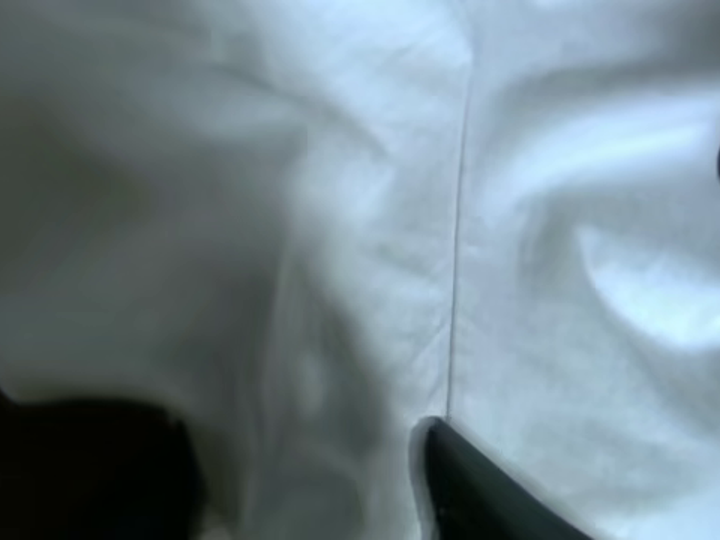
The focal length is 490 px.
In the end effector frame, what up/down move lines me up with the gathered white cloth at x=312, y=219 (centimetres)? Up by 3.1 cm.
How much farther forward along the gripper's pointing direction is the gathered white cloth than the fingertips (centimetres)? 4.3 cm.
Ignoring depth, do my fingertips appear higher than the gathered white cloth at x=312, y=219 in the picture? No.
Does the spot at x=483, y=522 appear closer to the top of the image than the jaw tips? No.
